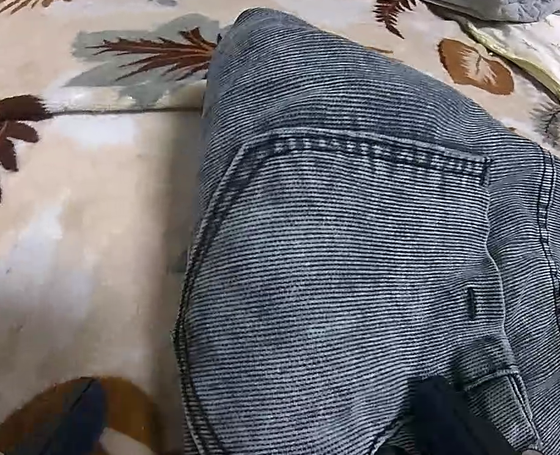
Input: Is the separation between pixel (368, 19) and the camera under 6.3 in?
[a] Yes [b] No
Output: b
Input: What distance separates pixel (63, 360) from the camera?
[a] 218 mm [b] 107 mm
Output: b
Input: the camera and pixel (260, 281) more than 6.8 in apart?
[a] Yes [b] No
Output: b
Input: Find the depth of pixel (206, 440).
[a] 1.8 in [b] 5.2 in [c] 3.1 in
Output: c
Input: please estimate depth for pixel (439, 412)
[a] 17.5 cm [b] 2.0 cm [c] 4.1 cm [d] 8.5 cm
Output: d
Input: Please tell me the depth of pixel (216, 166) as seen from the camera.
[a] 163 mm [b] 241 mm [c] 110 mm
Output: c
